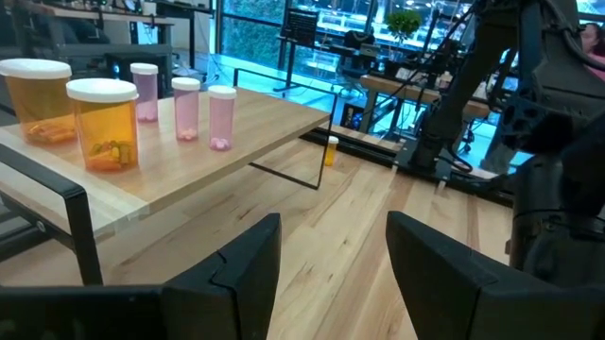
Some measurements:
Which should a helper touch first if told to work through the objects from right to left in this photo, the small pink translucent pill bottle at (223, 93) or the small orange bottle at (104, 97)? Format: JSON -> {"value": "the small pink translucent pill bottle"}
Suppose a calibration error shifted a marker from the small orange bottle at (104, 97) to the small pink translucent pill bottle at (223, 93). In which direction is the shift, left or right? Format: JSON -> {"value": "right"}
